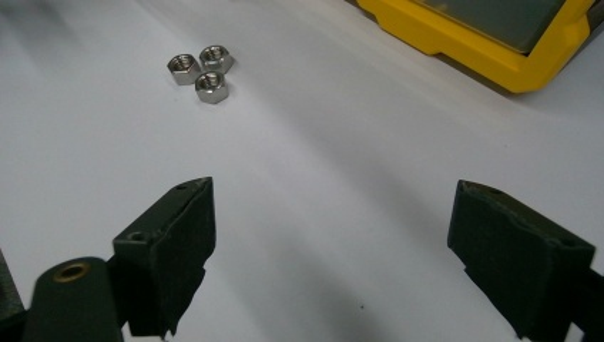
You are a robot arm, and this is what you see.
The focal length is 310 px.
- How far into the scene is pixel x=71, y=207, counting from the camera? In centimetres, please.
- 18.9 centimetres.
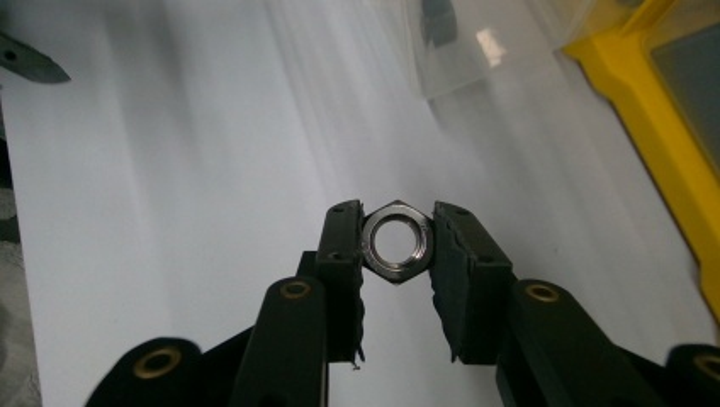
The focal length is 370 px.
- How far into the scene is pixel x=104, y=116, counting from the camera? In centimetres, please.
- 21.9 centimetres.
